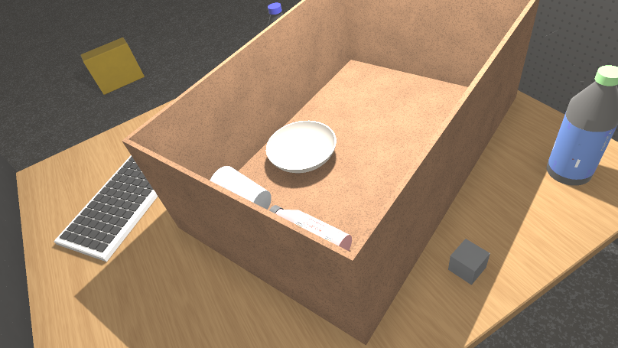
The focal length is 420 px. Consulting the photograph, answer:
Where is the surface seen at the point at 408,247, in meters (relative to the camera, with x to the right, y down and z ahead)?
(0.135, 0.101, 0.577)

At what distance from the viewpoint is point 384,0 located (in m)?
0.889

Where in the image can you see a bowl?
(301, 146)

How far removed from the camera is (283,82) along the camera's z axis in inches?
34.13

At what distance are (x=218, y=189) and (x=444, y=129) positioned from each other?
0.950 feet

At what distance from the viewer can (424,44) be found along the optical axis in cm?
90.3

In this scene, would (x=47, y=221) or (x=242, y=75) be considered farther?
(x=47, y=221)

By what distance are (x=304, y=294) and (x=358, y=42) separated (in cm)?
65.1

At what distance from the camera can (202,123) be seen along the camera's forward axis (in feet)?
2.373

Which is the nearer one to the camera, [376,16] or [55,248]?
[55,248]

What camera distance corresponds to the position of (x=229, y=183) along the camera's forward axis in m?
0.732

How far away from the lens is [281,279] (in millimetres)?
606

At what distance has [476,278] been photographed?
24.18 inches

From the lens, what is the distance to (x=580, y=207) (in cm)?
67.0

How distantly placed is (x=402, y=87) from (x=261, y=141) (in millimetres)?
341

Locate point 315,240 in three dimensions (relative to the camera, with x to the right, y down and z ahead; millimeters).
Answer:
(7, 70, 441)

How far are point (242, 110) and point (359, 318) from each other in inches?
17.71

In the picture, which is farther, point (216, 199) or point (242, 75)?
point (242, 75)

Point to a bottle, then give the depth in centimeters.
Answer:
(587,128), 61.8 centimeters

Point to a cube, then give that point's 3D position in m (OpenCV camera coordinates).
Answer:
[468, 261], at (0.225, 0.123, 0.595)
